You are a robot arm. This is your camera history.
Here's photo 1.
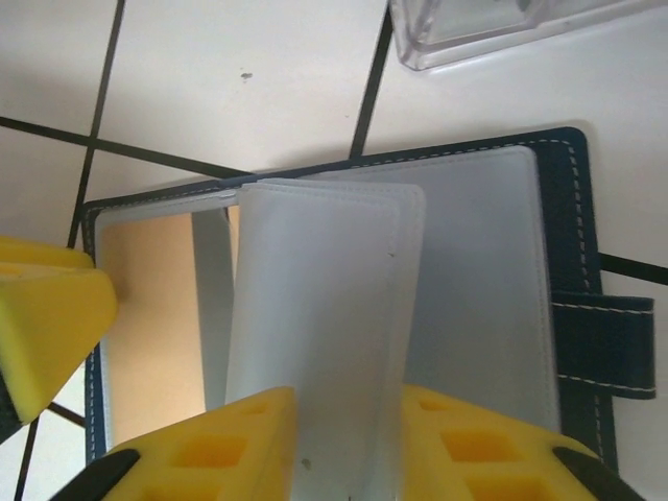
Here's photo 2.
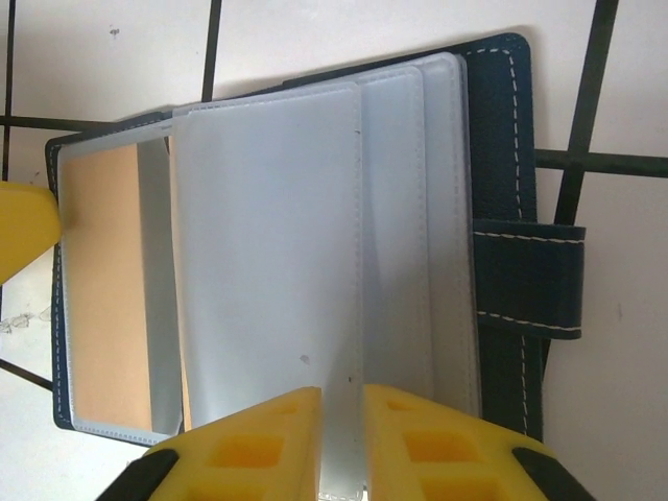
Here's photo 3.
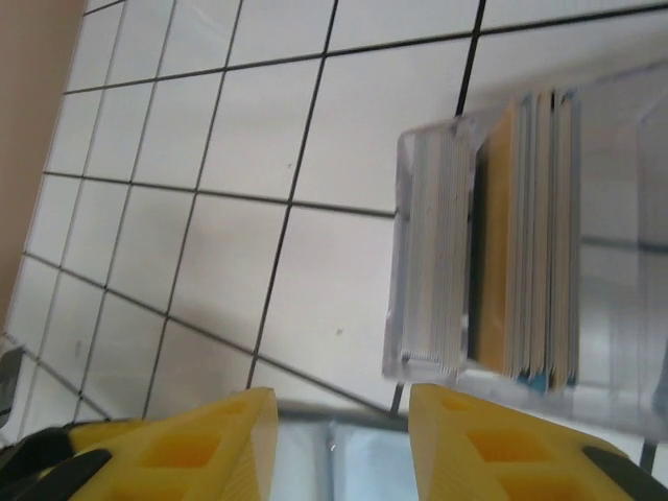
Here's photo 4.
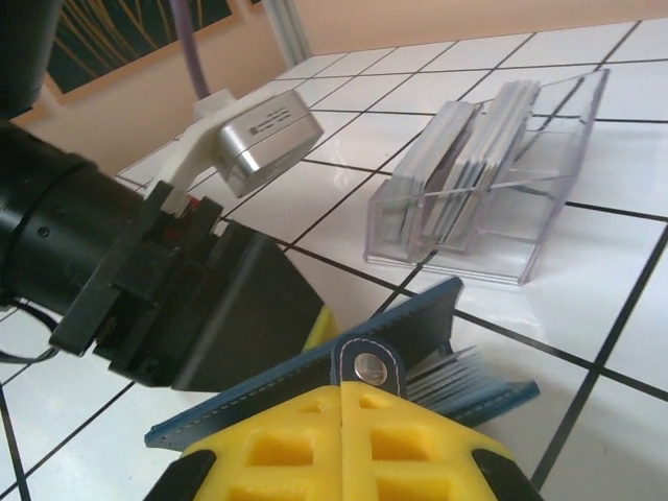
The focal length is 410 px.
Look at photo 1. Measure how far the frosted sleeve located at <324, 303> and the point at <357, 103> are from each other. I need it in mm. 60 mm.
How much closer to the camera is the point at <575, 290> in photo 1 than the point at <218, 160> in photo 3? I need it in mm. 215 mm.
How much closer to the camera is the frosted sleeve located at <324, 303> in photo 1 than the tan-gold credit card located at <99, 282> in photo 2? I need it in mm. 30 mm.
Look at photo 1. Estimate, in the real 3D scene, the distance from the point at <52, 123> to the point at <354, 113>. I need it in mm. 120 mm.
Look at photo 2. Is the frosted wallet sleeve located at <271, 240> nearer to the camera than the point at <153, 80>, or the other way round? The frosted wallet sleeve located at <271, 240>.
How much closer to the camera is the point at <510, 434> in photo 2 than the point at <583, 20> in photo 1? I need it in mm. 34 mm.
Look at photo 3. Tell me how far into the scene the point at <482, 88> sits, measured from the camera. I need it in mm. 205 mm.
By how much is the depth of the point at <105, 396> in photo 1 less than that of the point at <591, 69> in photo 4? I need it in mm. 219 mm.
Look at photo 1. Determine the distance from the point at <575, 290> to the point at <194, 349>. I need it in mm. 106 mm.
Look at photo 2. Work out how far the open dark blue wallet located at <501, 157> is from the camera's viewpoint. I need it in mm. 87 mm.
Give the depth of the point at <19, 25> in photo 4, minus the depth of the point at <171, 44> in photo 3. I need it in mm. -259 mm.
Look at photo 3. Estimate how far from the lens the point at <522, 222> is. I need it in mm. 130 mm.
